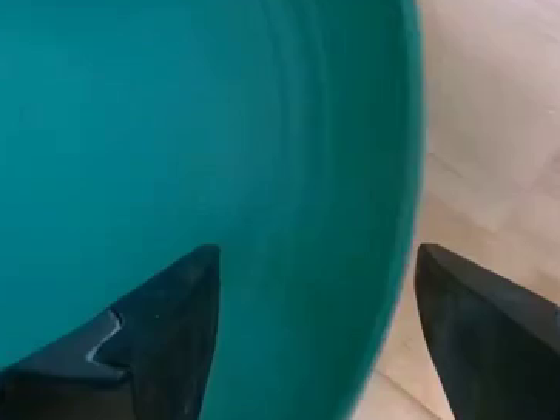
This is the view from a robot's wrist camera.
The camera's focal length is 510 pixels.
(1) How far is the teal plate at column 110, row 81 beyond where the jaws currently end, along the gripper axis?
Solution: 5.1 centimeters more.
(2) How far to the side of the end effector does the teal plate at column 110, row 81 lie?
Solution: Something like 6.2 centimeters left.
